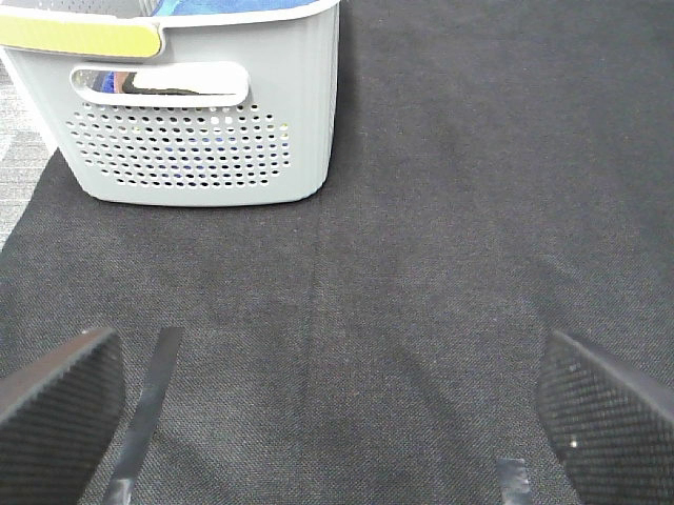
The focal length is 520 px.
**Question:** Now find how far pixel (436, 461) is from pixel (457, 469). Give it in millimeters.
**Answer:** Around 14 millimeters

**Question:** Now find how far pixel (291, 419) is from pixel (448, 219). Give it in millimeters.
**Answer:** Around 227 millimeters

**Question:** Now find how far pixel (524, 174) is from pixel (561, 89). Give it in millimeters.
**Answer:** Around 155 millimeters

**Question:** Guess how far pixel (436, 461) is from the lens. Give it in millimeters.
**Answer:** Around 338 millimeters

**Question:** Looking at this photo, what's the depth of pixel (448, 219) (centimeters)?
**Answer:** Around 47.6 centimeters

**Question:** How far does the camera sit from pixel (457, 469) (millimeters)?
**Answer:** Around 335 millimeters

